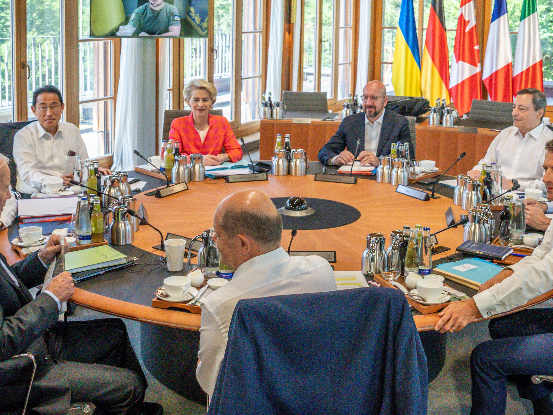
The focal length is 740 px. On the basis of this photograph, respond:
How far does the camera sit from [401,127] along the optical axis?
5.30 m

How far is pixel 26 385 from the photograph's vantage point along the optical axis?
2.33 meters

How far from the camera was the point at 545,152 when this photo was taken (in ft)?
10.6

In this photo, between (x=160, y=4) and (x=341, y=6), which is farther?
(x=341, y=6)

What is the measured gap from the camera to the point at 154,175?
457 cm

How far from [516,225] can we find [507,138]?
195 centimetres

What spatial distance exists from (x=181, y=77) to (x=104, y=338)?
17.8 feet

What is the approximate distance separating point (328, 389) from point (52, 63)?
5433mm

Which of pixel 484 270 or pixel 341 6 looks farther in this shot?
pixel 341 6

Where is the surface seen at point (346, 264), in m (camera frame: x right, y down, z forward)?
(0.28, 0.23, 2.98)

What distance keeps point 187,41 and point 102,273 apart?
546cm

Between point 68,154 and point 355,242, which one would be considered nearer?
point 355,242

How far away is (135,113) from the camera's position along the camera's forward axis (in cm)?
718

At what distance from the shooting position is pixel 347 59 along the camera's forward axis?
1022cm

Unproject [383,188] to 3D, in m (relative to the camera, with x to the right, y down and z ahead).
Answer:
(0.63, -0.12, 4.35)

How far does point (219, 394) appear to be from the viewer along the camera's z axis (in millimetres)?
1862

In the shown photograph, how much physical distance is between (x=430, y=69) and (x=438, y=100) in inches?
39.4

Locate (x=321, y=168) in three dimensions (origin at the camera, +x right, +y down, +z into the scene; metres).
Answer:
(0.31, -0.26, 5.03)

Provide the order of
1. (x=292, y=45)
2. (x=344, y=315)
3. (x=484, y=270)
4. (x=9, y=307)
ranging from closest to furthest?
(x=344, y=315) < (x=9, y=307) < (x=484, y=270) < (x=292, y=45)

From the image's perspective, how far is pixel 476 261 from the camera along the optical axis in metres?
3.00

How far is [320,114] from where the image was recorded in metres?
7.44

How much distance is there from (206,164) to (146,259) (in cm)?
185

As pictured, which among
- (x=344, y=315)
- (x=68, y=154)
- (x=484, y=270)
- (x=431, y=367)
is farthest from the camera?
(x=68, y=154)
